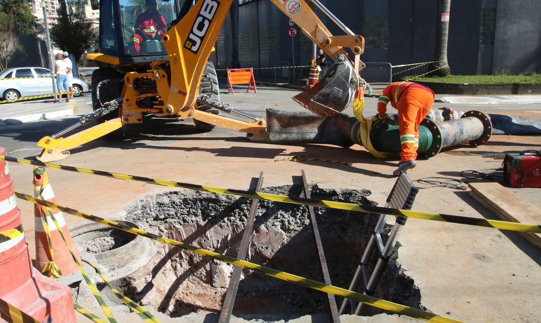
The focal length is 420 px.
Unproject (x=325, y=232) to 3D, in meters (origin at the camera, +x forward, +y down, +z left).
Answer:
(5.47, 0.92, -0.71)

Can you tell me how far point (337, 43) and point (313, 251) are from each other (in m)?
3.11

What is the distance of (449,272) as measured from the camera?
3.42 meters

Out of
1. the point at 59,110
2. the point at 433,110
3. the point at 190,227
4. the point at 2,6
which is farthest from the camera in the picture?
the point at 2,6

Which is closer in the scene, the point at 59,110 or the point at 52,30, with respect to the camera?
the point at 59,110

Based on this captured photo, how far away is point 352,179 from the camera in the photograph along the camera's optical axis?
19.0 ft

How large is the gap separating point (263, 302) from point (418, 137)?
10.4 feet

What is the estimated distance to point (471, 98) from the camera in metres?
15.1

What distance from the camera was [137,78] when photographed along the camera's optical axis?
801 centimetres

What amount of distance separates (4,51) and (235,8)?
643 inches

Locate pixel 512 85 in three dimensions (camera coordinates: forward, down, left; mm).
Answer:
(16078, -2887, -9171)

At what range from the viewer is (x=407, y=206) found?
3.20m

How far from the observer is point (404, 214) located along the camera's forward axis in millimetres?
2189

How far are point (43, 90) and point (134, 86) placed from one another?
12.8 m

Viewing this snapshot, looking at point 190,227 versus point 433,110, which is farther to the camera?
point 433,110

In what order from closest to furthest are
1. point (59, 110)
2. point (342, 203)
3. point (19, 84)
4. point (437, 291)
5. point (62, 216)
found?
point (342, 203) < point (437, 291) < point (62, 216) < point (59, 110) < point (19, 84)

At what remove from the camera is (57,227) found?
11.4 ft

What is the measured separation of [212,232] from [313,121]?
10.7ft

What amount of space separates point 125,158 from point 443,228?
544cm

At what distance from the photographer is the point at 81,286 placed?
3549mm

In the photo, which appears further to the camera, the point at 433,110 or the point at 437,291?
the point at 433,110

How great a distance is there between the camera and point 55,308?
8.75 ft

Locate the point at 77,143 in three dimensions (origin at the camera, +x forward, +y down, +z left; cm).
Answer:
(745, -31, 340)
